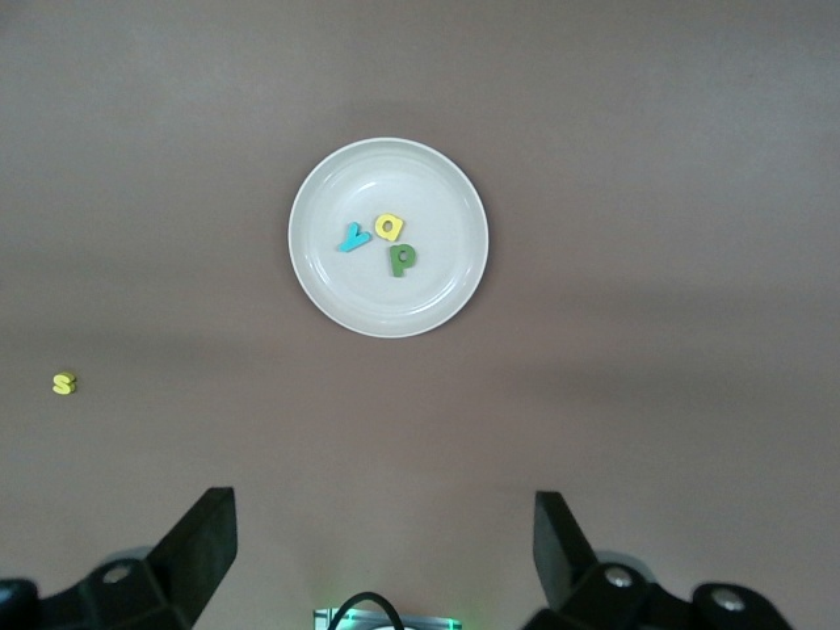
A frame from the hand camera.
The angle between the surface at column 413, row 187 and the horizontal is 2 deg.
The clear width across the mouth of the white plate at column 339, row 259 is 18.8 cm.
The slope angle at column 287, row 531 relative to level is 0 deg.
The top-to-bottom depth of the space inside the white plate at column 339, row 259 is 1.9 cm.
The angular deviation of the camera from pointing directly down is 16 deg.
